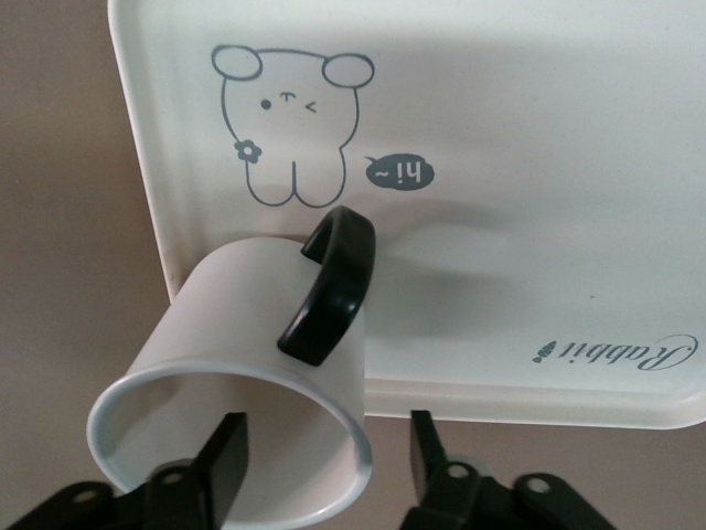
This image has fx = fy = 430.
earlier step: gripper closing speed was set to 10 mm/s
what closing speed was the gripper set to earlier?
10 mm/s

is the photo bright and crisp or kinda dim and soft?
it's a bit dim and soft, with some grain and gentle shadows.

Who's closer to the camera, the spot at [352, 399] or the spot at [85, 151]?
Closer: the spot at [352, 399]

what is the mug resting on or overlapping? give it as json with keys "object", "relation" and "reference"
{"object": "mug", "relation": "on the edge of", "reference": "white tray"}

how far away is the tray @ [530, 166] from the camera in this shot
I'd estimate 6.9 inches.

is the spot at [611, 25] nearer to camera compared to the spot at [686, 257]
Yes.

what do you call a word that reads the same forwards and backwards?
it's called a palindrome.

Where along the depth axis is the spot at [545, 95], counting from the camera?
Roughly 6.3 inches from the viewpoint.

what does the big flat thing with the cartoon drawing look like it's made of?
it looks like smooth, hard plastic.

